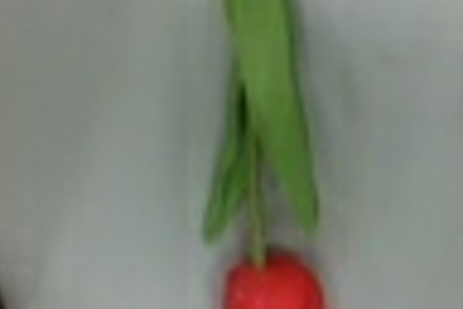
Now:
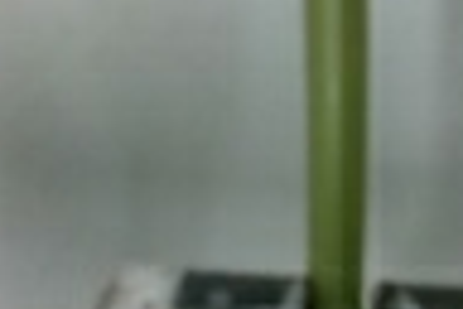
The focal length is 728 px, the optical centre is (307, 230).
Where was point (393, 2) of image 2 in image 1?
out of view
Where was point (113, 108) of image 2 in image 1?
out of view
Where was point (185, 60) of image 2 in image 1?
out of view
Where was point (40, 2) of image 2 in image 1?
out of view
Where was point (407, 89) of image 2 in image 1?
out of view
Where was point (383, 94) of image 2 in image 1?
out of view
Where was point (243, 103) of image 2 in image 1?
out of view
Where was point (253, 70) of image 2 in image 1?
out of view
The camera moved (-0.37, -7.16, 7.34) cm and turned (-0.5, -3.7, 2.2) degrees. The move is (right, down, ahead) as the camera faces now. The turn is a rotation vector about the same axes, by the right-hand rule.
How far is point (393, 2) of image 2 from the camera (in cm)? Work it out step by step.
Match in image 1: out of view, so can't triangulate
Depth by eye ≈ 12.6 cm
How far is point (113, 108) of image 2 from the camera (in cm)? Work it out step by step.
Match in image 1: out of view, so can't triangulate
Depth by eye ≈ 13.7 cm
